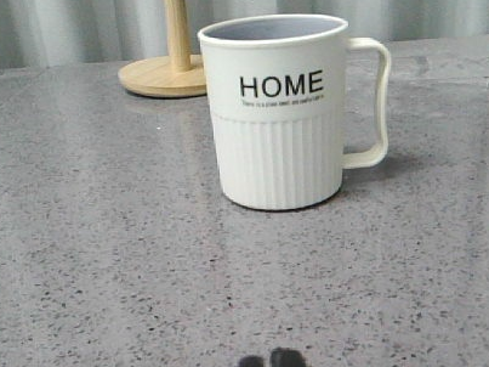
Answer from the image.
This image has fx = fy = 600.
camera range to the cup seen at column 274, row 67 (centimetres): 30
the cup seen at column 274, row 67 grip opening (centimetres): 10
